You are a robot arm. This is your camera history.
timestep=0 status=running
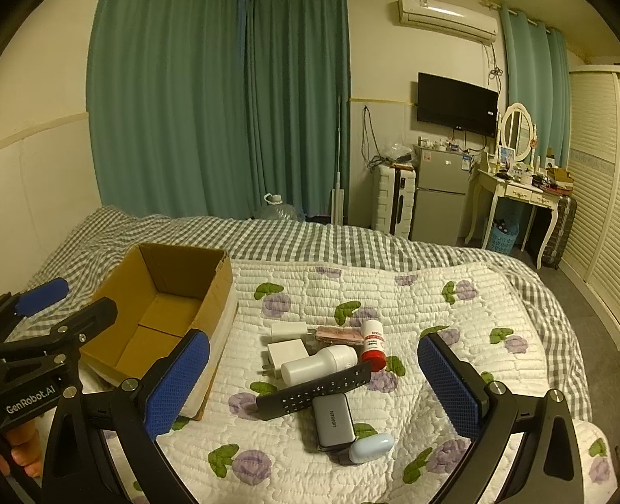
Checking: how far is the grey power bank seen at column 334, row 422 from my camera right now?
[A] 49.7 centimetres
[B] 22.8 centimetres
B
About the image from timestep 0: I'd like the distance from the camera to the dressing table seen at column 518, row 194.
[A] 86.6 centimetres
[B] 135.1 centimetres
B
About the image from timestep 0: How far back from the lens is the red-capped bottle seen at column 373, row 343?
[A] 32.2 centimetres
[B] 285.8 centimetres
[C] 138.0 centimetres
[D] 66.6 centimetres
A
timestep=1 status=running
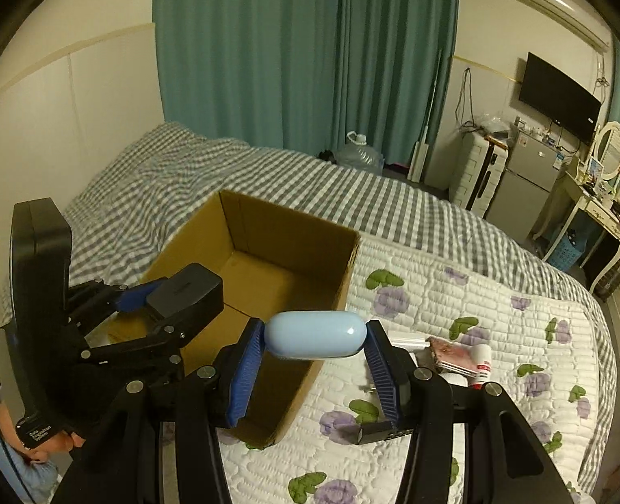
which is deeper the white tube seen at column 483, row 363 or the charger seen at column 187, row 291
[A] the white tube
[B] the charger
A
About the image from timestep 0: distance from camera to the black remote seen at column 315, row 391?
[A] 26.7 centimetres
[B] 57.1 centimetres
A
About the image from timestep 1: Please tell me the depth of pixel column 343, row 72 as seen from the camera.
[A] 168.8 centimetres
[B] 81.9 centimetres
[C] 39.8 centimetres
A
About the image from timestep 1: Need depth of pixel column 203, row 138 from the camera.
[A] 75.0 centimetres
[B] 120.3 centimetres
A
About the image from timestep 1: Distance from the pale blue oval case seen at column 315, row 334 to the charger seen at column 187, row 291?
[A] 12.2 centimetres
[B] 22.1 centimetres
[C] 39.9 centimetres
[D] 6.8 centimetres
A
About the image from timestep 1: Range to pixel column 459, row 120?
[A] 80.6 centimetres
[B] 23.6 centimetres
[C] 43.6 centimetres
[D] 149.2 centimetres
D
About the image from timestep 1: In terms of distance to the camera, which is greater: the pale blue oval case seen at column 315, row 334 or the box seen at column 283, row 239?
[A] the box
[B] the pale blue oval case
A
